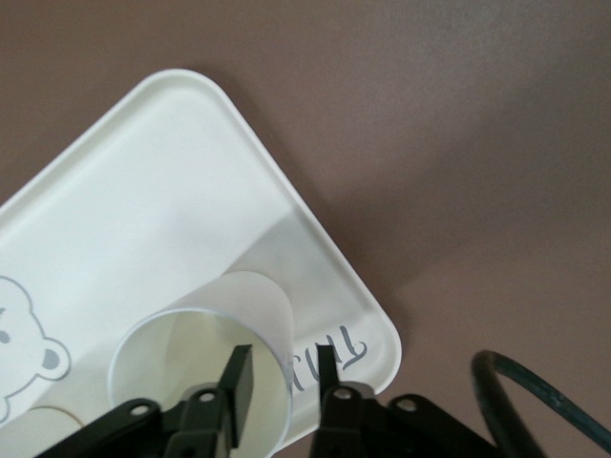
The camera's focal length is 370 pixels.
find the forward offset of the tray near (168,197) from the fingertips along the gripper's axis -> 6.3 cm
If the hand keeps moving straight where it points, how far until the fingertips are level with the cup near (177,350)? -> 2.4 cm
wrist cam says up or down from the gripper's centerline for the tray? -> up
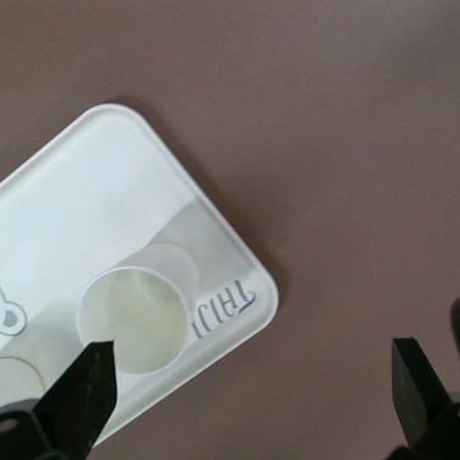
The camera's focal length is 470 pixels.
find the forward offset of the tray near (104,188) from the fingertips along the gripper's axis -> 21.5 cm
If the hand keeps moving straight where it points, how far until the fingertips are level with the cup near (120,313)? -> 17.4 cm
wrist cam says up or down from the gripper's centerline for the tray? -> up
